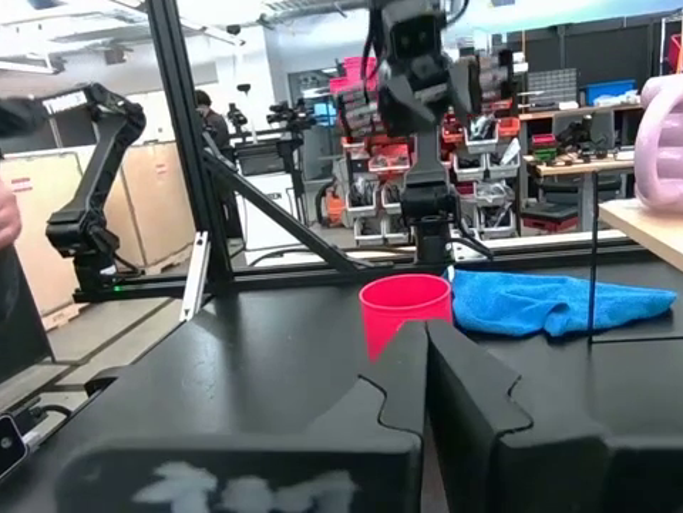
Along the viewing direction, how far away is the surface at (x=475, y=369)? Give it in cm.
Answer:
7.3 cm
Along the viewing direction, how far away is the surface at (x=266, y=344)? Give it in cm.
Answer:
59.1 cm
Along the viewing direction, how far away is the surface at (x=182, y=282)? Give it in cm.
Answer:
85.6 cm
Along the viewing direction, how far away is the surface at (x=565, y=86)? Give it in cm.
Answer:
340.7 cm
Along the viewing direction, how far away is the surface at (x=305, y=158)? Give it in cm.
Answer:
366.1 cm
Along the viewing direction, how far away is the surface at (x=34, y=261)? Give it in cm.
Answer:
310.3 cm
